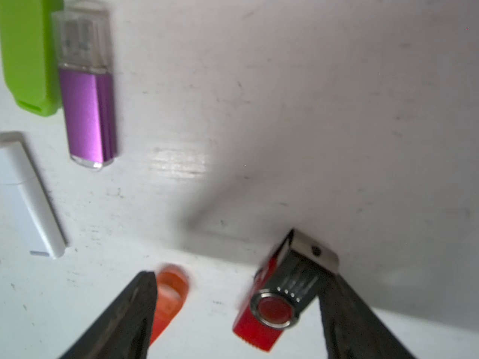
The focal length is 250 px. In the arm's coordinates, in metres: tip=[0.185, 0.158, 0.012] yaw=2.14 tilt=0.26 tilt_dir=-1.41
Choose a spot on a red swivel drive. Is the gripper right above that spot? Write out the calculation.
Red swivel drive: pixel (275, 300)
Where the gripper would land: (236, 268)
Offset right in the picture ≈ 0.016 m
Offset up in the picture ≈ 0.001 m
Picture right, in the arm's axes = (cos(yaw), sin(yaw)) = (cos(2.14), sin(2.14)) = (-0.539, 0.842)
Picture up, in the arm's axes = (-sin(yaw), cos(yaw)) = (-0.842, -0.539)
Move = offset right × picture right + offset up × picture up = 0.016 × (-0.539, 0.842) + 0.001 × (-0.842, -0.539) = (-0.009, 0.013) m
Goal = tip + move = (0.185, 0.158) + (-0.009, 0.013) = (0.176, 0.171) m
Distance to move = √((-0.009)² + 0.013²) = 0.016 m
Lined up (within 0.02 m)? 0.016 < 0.02, so yes
